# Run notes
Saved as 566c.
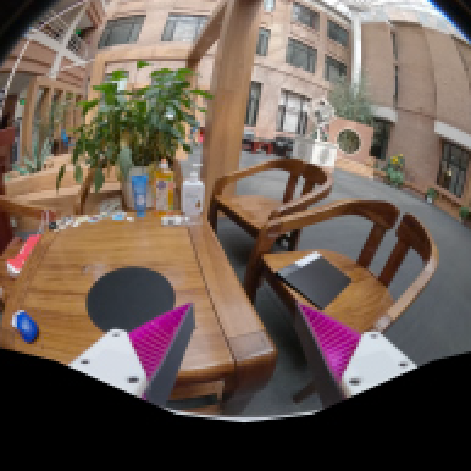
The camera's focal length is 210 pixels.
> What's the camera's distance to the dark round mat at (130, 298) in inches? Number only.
16.3
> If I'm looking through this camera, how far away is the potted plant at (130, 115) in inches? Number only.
36.8
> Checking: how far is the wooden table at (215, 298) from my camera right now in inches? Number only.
18.0
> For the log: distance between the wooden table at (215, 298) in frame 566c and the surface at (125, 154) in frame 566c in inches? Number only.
32.5
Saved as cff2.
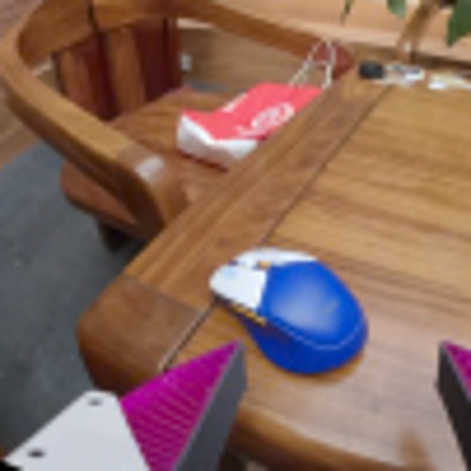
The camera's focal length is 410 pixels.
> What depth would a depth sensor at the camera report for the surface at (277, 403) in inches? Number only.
8.6
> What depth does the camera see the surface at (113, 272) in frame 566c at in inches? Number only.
18.6
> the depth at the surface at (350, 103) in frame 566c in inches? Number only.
250.6
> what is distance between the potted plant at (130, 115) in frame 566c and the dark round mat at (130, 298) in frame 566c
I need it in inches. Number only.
39.9
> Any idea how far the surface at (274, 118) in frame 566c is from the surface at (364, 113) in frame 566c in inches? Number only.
147.4
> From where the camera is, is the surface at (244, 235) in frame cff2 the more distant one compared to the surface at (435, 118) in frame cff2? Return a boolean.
false
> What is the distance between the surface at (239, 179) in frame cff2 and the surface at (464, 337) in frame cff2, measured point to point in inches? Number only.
9.8
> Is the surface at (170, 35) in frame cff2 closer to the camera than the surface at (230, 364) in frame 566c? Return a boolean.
false
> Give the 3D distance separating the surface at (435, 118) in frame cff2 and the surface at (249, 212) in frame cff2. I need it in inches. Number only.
12.0
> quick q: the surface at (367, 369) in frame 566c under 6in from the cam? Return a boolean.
true
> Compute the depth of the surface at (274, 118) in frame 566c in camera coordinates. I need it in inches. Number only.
255.3
